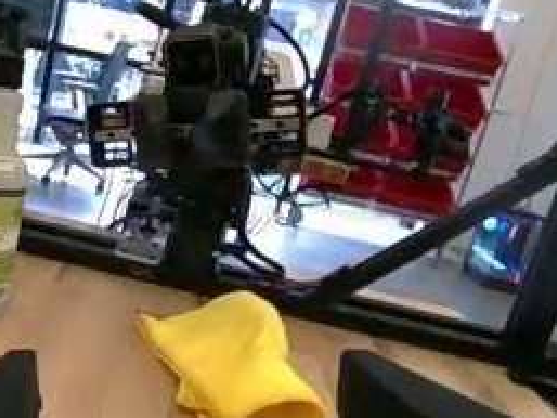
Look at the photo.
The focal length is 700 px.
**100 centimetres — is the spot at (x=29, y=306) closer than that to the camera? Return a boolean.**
true

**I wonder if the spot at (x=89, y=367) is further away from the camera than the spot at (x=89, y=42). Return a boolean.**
false

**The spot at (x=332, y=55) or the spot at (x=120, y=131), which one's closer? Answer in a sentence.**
Comparing how far the spot at (x=120, y=131) and the spot at (x=332, y=55) are from the camera, the nearer is the spot at (x=120, y=131).

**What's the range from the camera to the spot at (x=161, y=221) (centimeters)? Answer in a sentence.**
In camera coordinates, the spot at (x=161, y=221) has a depth of 83.1 centimetres.

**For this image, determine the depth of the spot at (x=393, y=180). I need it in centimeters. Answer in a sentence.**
Measured from the camera, the spot at (x=393, y=180) is 346.8 centimetres away.

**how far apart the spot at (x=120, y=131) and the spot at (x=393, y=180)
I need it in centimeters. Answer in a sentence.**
A string stretched from the spot at (x=120, y=131) to the spot at (x=393, y=180) would measure 292.5 centimetres.

